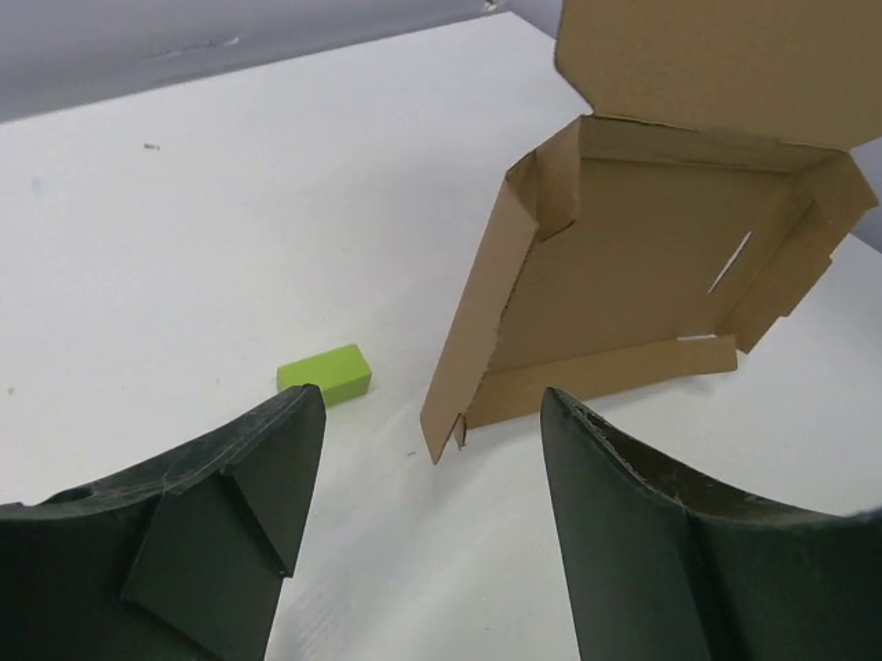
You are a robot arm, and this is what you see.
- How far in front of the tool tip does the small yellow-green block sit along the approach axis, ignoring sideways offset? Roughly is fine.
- 104 millimeters
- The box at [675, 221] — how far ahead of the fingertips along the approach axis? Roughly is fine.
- 154 millimeters
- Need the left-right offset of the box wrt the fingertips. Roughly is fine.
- 128 millimeters right
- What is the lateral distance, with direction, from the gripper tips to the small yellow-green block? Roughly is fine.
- 60 millimeters left
